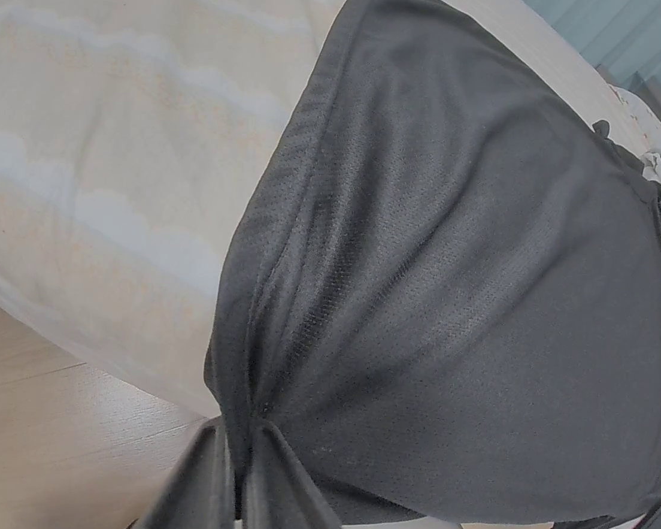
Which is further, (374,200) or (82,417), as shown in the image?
(82,417)

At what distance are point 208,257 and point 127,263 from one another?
0.028 meters

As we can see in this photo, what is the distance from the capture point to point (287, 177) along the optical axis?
0.112 metres

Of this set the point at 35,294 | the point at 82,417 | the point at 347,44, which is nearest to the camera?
the point at 35,294

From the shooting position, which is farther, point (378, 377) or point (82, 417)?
point (82, 417)

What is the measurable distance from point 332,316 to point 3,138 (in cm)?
14.4

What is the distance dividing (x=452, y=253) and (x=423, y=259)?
1.8 cm

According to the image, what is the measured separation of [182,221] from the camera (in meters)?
0.093

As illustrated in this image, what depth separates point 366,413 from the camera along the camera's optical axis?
4.71 inches

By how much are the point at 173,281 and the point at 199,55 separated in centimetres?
10.7

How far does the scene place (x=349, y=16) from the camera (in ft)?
0.571

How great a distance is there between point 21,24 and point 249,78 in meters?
0.129

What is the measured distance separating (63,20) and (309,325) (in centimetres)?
19.0

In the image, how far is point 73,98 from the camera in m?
0.085

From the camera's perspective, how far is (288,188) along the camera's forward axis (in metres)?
0.110

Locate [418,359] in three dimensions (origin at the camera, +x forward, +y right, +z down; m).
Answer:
(0.124, 0.036, 0.037)

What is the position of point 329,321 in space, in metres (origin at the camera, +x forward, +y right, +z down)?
(0.107, 0.000, 0.019)

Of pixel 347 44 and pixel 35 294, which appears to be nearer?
pixel 35 294

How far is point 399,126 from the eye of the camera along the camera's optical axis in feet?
0.480

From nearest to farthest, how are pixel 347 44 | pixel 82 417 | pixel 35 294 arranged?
pixel 35 294, pixel 347 44, pixel 82 417

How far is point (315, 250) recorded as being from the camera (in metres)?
0.110

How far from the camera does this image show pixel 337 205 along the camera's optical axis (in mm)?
119

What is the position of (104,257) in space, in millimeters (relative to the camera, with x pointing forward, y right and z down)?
(84, -73, -2)
